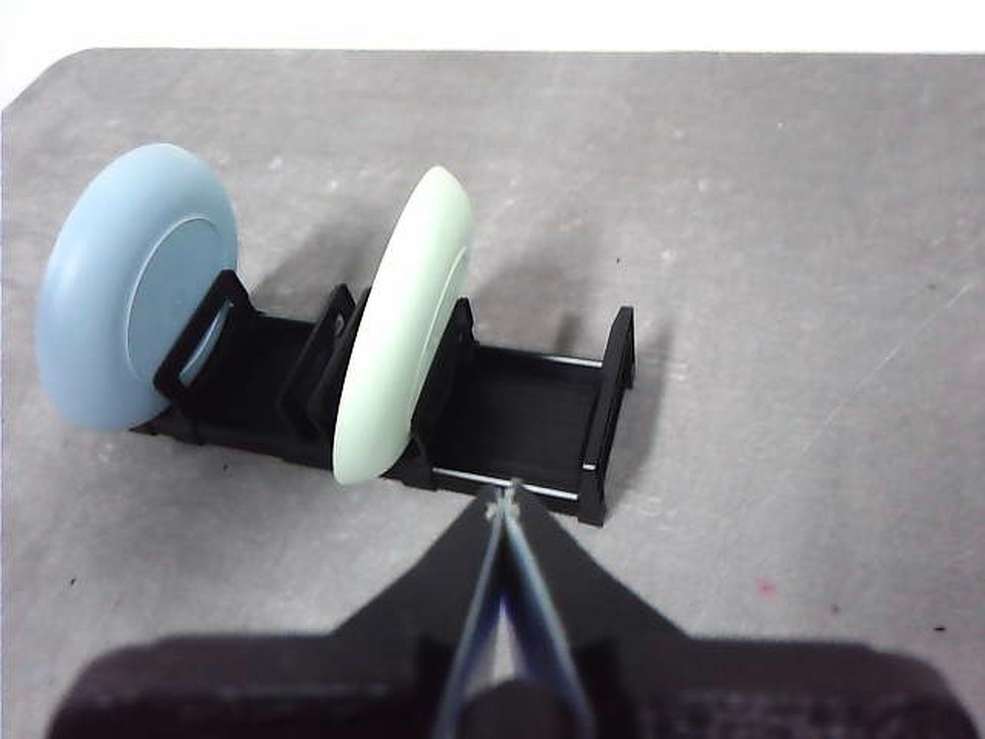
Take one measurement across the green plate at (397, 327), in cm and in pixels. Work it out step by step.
Real size ≈ 17.9 cm
Edge pixels: (348, 484), (454, 177)
Size in pixels = sqrt((454 - 348)^2 + (484 - 177)^2) = 325 px
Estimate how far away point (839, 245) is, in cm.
53.7
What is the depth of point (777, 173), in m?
0.591
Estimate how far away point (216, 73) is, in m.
0.834
